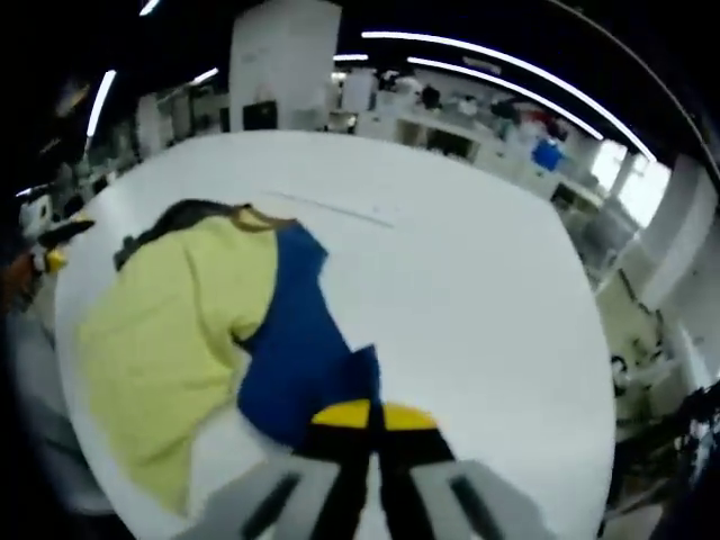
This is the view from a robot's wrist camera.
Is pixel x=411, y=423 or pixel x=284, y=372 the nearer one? pixel x=411, y=423
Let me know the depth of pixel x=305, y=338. 22.3 cm
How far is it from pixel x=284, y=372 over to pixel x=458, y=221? 39.9 cm
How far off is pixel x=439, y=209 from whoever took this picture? 44.3 cm
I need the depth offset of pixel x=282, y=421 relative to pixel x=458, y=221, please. -26.8 cm
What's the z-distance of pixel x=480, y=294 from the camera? 29.6 cm
